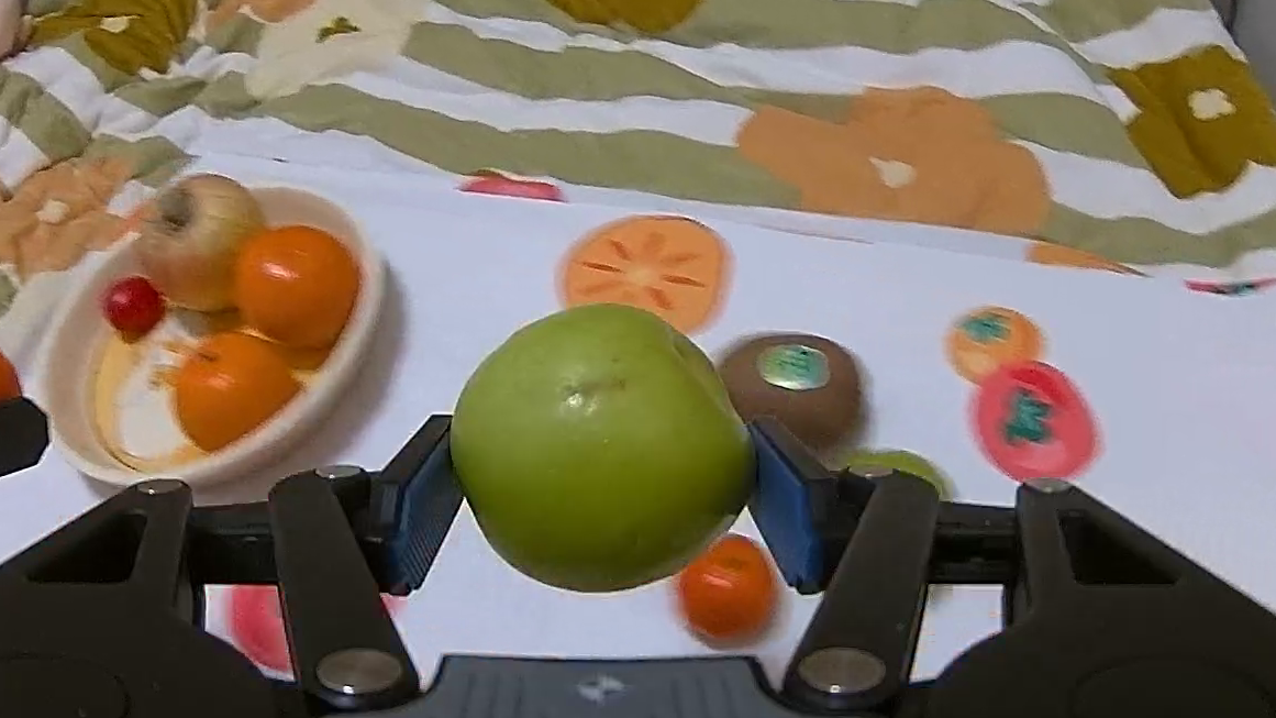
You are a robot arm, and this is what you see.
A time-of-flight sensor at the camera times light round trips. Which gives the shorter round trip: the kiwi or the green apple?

the green apple

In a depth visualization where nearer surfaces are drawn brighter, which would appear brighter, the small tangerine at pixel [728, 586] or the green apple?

the green apple

